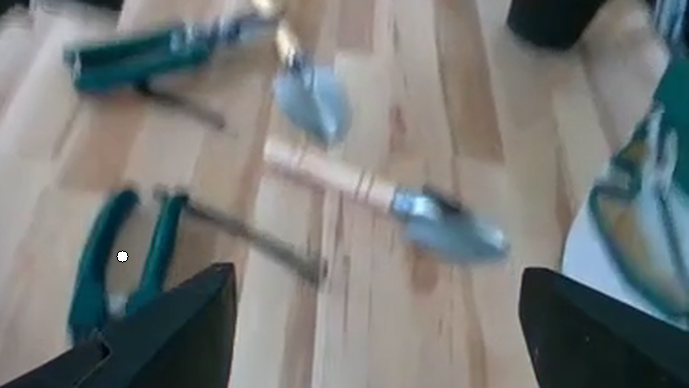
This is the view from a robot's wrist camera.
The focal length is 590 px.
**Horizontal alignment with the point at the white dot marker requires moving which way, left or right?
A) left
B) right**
A

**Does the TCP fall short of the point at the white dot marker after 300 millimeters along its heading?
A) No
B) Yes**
A

